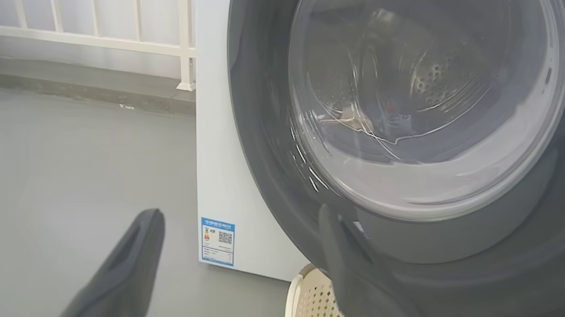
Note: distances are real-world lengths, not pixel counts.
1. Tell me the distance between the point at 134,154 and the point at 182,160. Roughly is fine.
roughly 0.16 m
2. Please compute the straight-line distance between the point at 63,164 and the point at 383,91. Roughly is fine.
roughly 0.98 m
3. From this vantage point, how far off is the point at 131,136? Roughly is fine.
roughly 1.28 m
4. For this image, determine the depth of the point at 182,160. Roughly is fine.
roughly 1.16 m
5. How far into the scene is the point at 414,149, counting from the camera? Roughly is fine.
roughly 0.55 m
